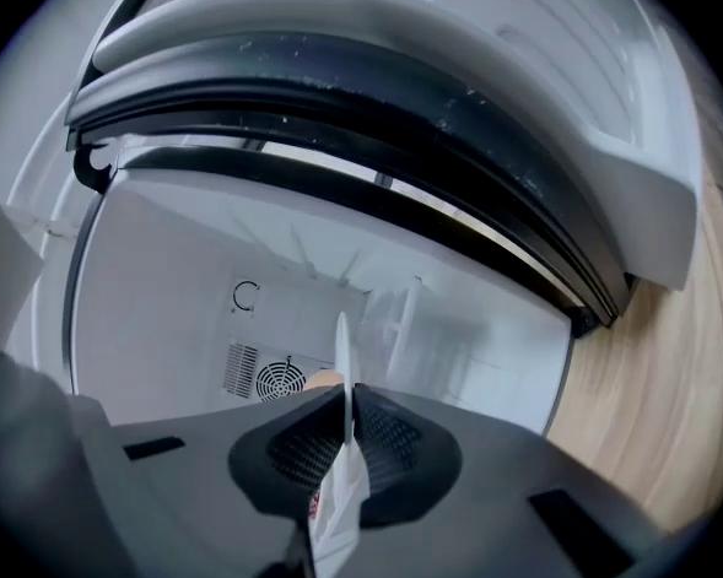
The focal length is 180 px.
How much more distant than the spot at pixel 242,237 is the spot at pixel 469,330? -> About 127 millimeters
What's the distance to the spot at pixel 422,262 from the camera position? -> About 105 millimeters
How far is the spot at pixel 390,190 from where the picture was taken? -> About 90 millimeters
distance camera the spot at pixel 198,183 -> About 73 millimeters
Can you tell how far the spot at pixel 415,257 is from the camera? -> About 101 millimeters
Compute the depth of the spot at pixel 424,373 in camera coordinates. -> About 306 millimeters
